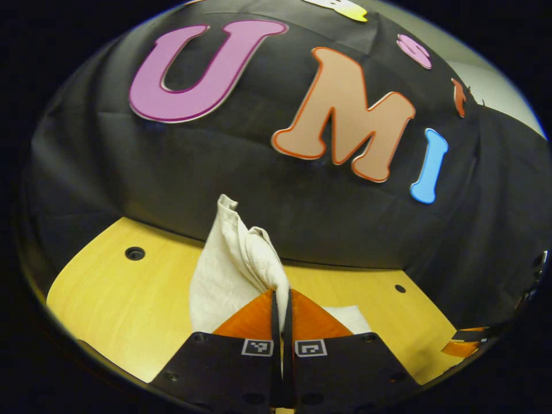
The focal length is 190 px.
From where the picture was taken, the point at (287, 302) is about 4.4 inches away.
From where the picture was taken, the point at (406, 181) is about 16.3 inches away.
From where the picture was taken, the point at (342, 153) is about 14.3 inches away.
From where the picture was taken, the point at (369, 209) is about 17.6 inches away.
